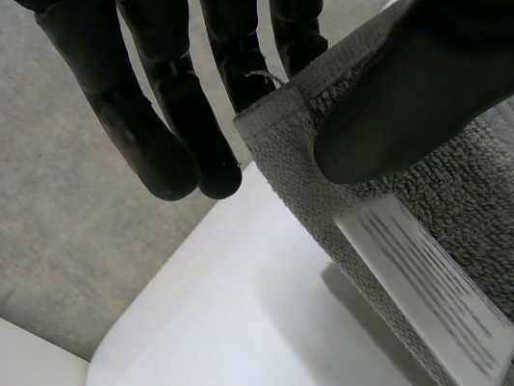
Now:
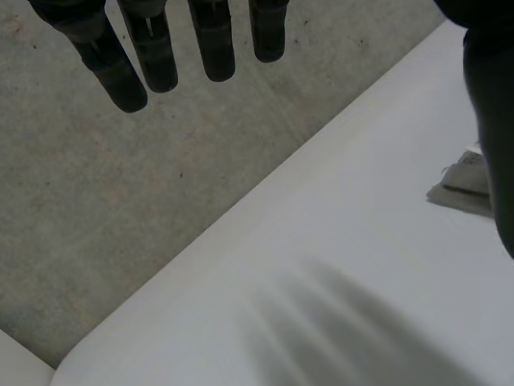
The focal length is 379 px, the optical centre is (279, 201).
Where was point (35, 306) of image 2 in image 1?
[53, 297]
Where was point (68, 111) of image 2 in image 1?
[46, 62]
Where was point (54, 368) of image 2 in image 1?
[88, 360]
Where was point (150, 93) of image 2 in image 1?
hidden
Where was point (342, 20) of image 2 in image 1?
out of view
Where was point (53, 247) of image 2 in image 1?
[60, 229]
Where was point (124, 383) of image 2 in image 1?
[171, 376]
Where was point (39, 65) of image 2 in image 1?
out of view
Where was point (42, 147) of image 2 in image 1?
[24, 112]
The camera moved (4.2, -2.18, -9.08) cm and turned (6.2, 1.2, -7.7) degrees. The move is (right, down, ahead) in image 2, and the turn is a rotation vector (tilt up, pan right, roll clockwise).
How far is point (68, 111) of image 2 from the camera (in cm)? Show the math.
Match in image 1: (46, 62)
Lens distortion: small
With the camera's turn undone = (46, 62) rotated by (-6.2, -1.2, 7.7) degrees = (61, 76)
Parallax in y = 76 - 111 = -35 px
Pixels from centre = 76 - 201 = -125 px
Depth = (focal length × move down - pixels from centre × move ahead) / parallax = (379 × (-2.18) - (-125) × (-9.08)) / (-35) = (-826.22 - 1135) / (-35) = -1961.22 / (-35) = 56.0 cm
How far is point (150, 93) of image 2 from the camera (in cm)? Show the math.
Match in image 1: hidden, so can't triangulate
Estimated depth ≈ 59.2 cm
